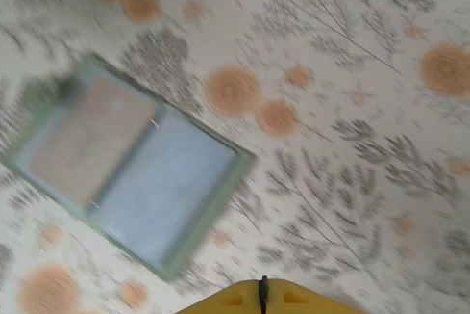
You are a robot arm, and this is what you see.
Hey, how wide's the blurred card holder at 130,170, in cm? Round it. Spell it out.
ten centimetres
What's the camera's distance to the blurred card holder at 130,170, in cm? Round it. Spell it out.
twenty-seven centimetres
